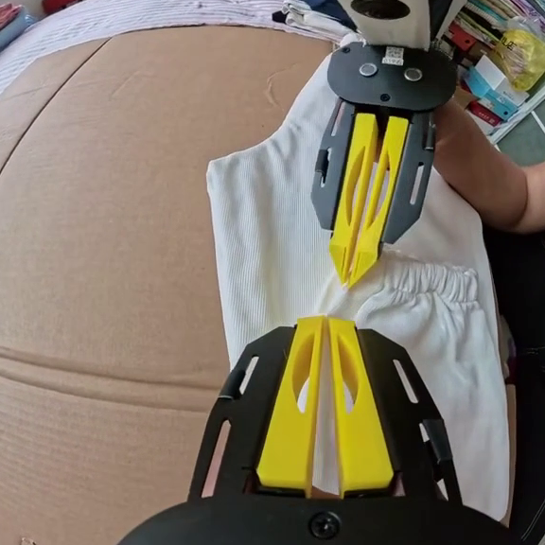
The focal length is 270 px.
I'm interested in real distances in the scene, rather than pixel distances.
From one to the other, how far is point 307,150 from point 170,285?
0.835 feet

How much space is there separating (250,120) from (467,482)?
1.976 feet

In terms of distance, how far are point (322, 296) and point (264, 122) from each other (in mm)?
299

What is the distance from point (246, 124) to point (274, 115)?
0.053m

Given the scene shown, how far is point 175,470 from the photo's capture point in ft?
0.688

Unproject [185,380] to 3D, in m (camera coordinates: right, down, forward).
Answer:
(-0.090, 0.104, 0.248)

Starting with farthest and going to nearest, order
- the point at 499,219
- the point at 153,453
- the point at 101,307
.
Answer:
1. the point at 499,219
2. the point at 101,307
3. the point at 153,453

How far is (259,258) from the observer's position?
0.280 m

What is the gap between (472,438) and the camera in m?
0.227

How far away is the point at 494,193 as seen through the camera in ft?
1.100

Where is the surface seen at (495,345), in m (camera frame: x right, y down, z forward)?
(0.306, 0.091, 0.273)

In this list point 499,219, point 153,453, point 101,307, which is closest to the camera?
point 153,453

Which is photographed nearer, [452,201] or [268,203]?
[268,203]

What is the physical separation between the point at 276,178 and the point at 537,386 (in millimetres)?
756

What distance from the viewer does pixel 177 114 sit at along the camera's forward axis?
391mm

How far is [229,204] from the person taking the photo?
0.306 metres

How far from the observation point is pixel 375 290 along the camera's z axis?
0.266m

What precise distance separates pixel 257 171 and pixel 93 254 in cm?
22.0

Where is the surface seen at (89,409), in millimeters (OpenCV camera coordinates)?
(-201, 131, 224)

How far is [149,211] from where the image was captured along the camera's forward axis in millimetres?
316

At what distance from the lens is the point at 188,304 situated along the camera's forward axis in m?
0.278

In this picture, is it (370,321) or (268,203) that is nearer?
(370,321)
